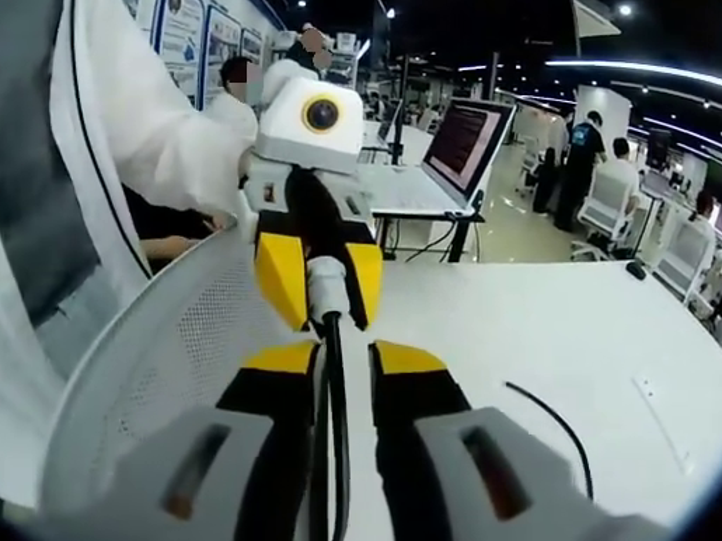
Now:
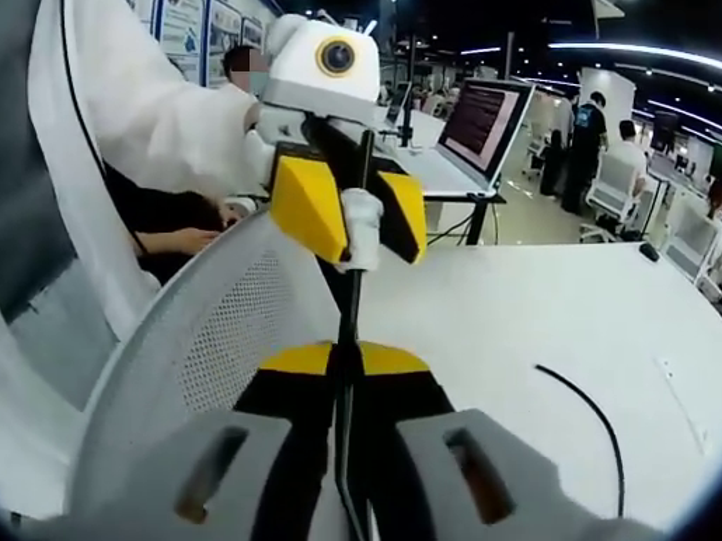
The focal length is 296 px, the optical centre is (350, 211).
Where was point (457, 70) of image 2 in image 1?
[455, 87]
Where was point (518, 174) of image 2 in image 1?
[511, 191]
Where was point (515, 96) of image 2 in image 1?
[496, 116]
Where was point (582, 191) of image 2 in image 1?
[574, 208]
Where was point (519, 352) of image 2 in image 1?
[490, 369]
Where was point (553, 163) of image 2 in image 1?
[546, 180]
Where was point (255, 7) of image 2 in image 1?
[255, 18]
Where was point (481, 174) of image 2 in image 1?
[460, 193]
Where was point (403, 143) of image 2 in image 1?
[393, 160]
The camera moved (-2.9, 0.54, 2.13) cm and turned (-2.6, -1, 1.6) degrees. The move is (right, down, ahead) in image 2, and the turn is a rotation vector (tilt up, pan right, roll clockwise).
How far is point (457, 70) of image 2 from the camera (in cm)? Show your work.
In image 1: (455, 87)
Lens distortion: too large to triangulate
Estimated depth ≈ 445.6 cm
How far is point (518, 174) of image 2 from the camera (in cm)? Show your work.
In image 1: (511, 191)
Lens distortion: too large to triangulate
Estimated depth ≈ 403.0 cm
